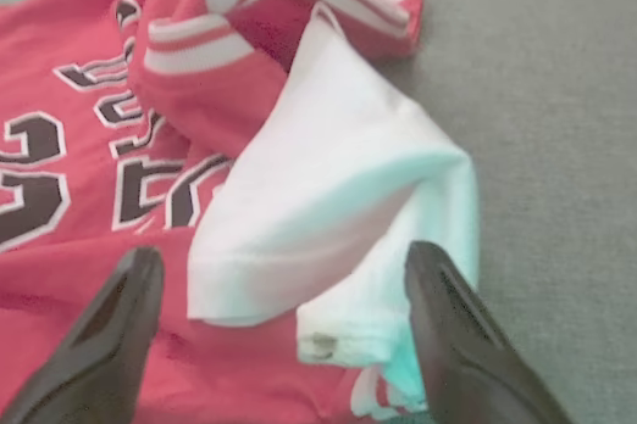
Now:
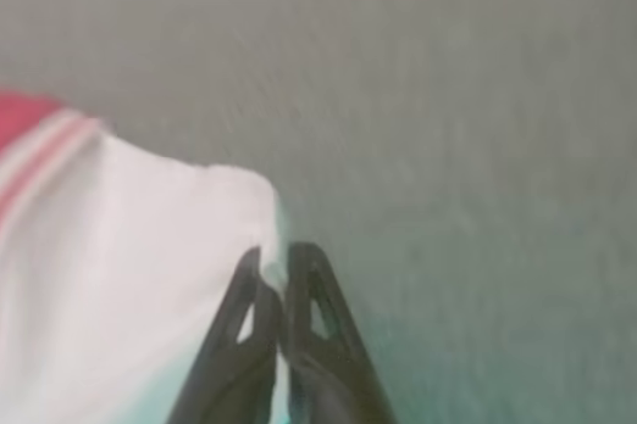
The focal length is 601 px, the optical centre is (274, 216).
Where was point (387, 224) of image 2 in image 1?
out of view
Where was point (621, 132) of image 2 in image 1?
out of view
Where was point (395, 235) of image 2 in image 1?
out of view
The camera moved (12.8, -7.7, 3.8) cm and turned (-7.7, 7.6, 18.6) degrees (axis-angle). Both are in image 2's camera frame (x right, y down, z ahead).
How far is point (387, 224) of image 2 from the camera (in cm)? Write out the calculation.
Same point in image 1: out of view, so can't triangulate
Depth by eye ≈ 16.7 cm
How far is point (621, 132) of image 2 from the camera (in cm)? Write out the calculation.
Same point in image 1: out of view, so can't triangulate
Depth by eye ≈ 17.1 cm
